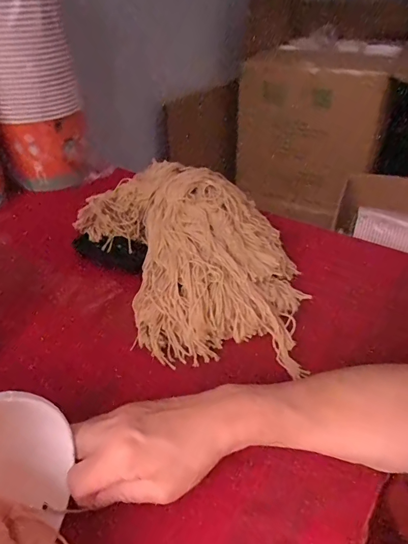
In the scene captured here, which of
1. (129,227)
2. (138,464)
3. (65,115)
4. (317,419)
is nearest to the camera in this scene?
(138,464)

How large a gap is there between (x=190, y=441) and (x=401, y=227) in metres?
0.921

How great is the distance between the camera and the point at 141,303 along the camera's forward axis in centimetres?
45.2

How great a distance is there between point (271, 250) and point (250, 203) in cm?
9.8

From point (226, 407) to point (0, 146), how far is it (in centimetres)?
66.0

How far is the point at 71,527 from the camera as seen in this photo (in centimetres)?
28.2

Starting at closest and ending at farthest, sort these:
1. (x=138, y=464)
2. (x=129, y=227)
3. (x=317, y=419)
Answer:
(x=138, y=464) < (x=317, y=419) < (x=129, y=227)

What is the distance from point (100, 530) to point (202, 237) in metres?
0.314

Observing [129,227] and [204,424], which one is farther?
[129,227]

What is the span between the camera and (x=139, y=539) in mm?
279

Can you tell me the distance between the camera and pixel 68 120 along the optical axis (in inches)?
27.80

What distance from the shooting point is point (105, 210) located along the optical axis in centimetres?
56.1

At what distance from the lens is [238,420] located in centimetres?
28.8

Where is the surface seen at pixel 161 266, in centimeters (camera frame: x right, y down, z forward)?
(-5.3, -0.7, 47.4)

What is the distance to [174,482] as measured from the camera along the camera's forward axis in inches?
10.65

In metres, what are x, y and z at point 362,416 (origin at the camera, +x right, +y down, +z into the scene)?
(0.119, 0.109, 0.291)

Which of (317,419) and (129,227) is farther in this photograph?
(129,227)

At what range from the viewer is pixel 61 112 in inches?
26.67

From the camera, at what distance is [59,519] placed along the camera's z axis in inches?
11.14

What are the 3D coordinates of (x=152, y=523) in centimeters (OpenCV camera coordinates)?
(-3.8, 18.6, 28.6)

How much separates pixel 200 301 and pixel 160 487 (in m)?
0.188

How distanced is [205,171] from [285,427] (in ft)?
1.165
